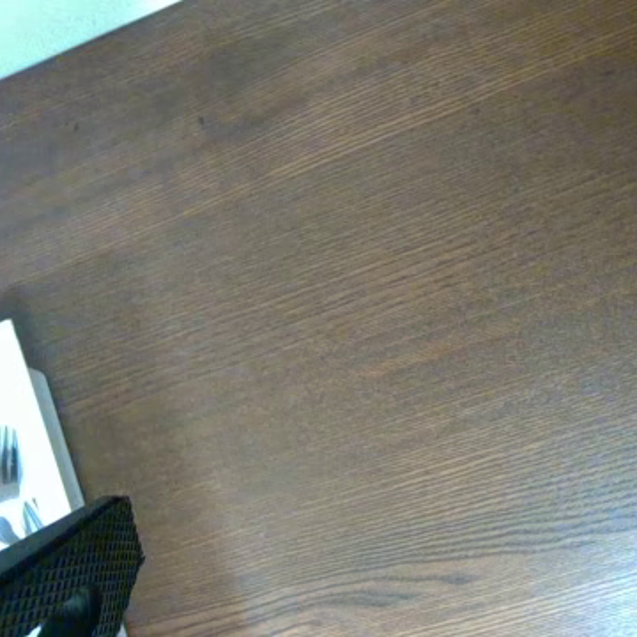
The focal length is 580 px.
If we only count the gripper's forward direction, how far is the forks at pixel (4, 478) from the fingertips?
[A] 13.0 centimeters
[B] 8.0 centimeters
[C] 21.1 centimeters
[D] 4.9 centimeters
C
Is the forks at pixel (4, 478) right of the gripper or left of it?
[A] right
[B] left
B
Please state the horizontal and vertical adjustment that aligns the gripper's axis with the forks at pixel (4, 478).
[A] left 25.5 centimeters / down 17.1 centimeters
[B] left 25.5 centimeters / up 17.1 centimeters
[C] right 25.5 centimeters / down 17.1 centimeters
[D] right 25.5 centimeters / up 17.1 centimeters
A
